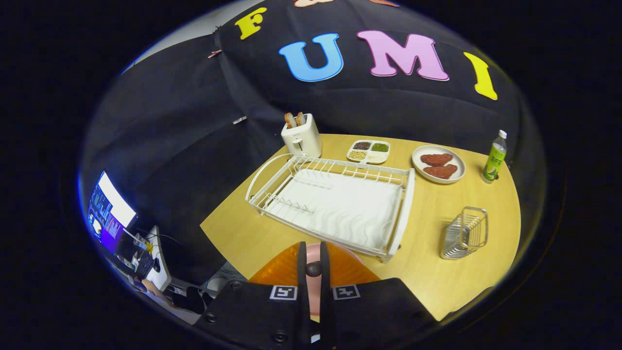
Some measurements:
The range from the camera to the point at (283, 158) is 0.717 m.
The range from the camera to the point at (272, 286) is 0.066 m.
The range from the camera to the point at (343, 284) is 0.075 m.
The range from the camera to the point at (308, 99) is 0.726 m.
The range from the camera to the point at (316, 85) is 0.642 m.
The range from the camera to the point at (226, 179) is 0.922 m.
